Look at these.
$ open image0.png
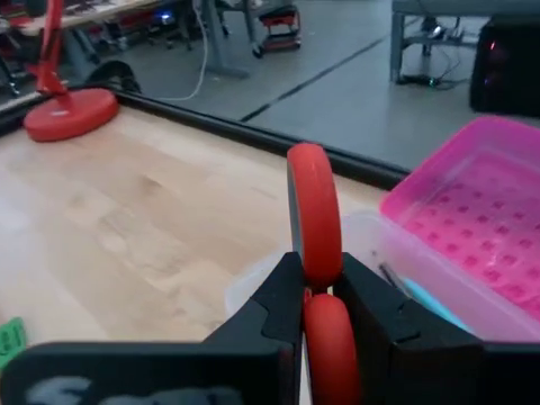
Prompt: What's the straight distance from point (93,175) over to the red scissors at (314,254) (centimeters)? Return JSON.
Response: {"result_cm": 44.3}

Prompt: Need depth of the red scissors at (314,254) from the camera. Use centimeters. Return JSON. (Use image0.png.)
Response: {"result_cm": 8.5}

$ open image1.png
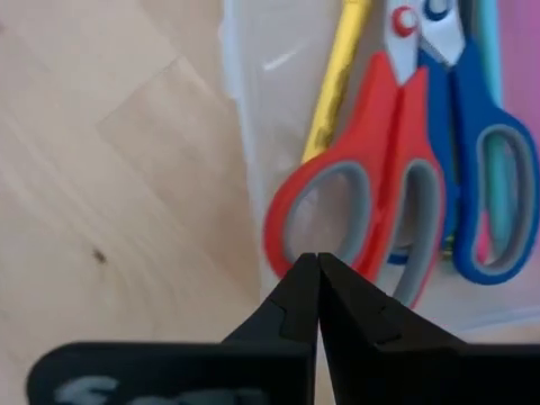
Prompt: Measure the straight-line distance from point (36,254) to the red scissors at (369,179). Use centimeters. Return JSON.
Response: {"result_cm": 13.6}

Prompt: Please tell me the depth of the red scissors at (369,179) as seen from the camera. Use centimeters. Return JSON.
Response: {"result_cm": 13.1}

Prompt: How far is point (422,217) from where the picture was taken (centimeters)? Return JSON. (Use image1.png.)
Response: {"result_cm": 14.3}

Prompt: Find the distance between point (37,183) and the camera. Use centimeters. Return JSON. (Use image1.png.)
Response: {"result_cm": 14.9}

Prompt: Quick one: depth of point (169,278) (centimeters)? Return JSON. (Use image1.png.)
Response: {"result_cm": 15.5}

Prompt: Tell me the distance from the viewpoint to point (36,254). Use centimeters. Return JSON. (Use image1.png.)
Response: {"result_cm": 15.0}

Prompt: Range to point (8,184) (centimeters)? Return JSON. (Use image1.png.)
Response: {"result_cm": 14.8}

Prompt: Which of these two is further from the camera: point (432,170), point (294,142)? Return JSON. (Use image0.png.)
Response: {"result": "point (294,142)"}

